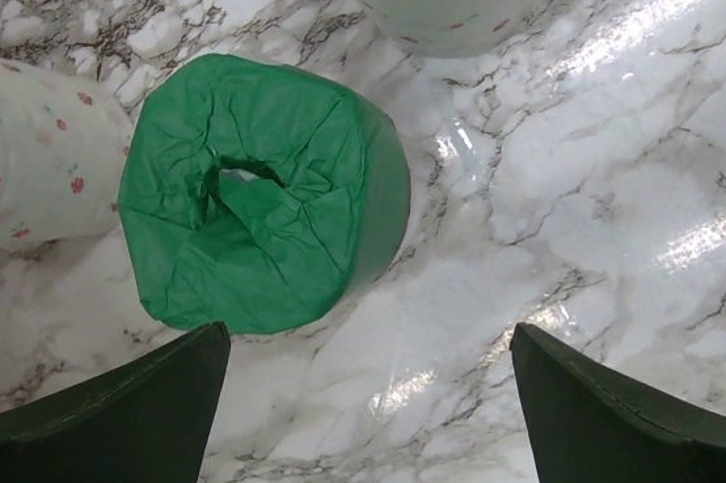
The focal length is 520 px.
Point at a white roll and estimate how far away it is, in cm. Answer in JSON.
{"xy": [50, 134], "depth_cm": 26.7}
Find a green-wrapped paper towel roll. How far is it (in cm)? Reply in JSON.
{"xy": [265, 193], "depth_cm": 20.2}
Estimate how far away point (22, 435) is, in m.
0.072
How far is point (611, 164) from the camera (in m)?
0.272
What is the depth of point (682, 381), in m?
0.285
